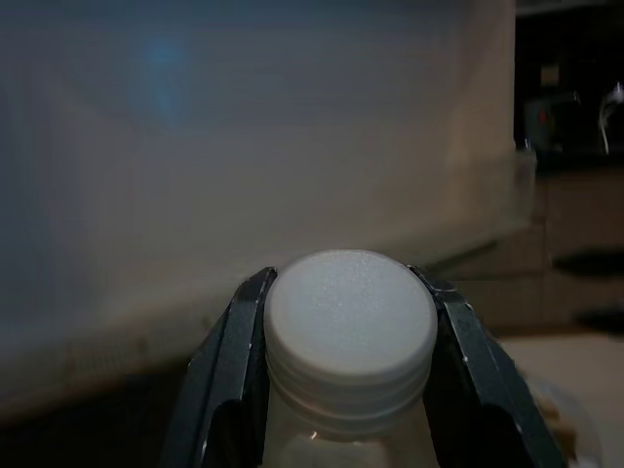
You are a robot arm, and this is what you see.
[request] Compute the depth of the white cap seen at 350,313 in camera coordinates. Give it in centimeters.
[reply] Somewhere near 7.7cm.
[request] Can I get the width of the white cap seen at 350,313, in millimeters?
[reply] It measures about 32mm.
